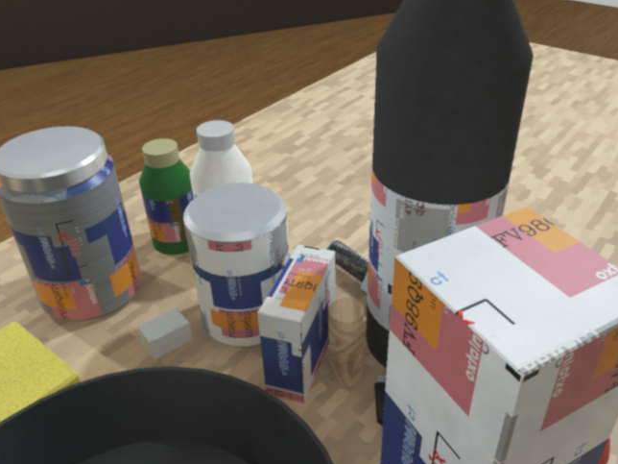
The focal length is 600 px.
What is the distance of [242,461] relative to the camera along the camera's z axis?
391 mm

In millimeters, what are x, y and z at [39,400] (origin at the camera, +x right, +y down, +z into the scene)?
(-168, 105, 385)

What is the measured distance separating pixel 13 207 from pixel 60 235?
3.7 centimetres

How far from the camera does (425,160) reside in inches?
13.34

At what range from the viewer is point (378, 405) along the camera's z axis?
0.417 meters

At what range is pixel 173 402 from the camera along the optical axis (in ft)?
1.323

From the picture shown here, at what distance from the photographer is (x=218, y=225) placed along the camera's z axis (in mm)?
420

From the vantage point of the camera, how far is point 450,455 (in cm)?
24.7

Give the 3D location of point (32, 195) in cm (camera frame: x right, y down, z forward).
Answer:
(-19.5, -2.6, 43.1)

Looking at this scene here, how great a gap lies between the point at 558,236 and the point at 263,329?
211mm

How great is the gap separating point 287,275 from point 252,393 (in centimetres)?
8.2

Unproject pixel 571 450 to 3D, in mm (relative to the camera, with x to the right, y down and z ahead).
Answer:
(108, 90, 246)

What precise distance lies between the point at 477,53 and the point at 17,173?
0.316 meters

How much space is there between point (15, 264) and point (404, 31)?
1.411 feet

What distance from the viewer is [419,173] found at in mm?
345

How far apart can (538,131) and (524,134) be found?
0.022 m

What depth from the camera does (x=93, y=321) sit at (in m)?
0.505

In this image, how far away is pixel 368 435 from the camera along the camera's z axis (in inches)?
16.04
